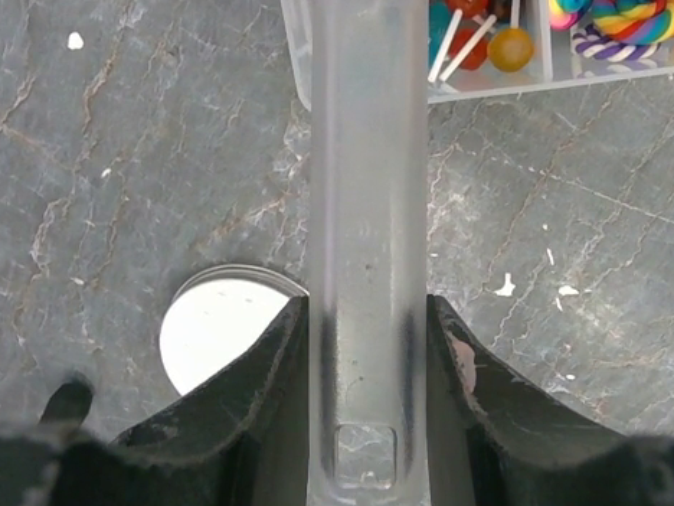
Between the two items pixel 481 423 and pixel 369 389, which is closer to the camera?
pixel 481 423

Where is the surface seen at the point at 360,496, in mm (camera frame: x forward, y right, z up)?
(125, 5, -48)

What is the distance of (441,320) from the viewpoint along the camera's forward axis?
0.12 metres

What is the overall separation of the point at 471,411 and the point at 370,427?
2.01 inches

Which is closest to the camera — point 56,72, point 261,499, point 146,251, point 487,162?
point 261,499

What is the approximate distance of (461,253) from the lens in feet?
0.84

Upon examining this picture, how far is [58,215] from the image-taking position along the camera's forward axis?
11.45 inches

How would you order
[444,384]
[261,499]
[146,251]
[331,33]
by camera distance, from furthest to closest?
[146,251] → [331,33] → [444,384] → [261,499]

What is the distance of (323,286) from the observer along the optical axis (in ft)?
0.43

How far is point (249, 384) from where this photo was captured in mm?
93

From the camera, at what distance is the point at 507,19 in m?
0.20

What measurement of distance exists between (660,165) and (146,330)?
9.39 inches

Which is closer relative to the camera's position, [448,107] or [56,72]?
[448,107]

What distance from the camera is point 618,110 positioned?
221 mm

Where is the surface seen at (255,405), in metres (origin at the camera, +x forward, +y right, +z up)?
(0.085, -0.011, -0.020)

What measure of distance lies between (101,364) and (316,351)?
225 millimetres

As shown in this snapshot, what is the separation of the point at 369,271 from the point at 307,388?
0.095ft

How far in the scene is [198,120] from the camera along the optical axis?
257 millimetres

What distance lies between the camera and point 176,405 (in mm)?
87

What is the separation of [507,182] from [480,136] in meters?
0.02

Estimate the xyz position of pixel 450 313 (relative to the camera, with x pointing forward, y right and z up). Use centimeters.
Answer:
(12.5, 2.3, -1.2)

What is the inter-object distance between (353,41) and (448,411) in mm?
69

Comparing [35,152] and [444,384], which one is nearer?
[444,384]
